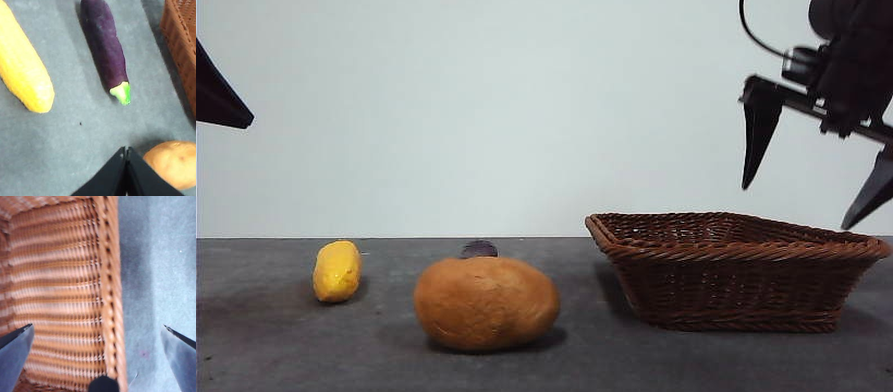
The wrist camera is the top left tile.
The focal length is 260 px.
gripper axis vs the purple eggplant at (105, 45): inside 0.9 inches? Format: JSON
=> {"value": false}
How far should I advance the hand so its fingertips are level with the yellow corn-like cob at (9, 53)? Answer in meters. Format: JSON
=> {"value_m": 0.133}
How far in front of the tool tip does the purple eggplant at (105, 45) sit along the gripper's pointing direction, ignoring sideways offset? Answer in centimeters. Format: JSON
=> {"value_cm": 22.0}
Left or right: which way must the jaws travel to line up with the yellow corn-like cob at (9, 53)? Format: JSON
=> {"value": "left"}
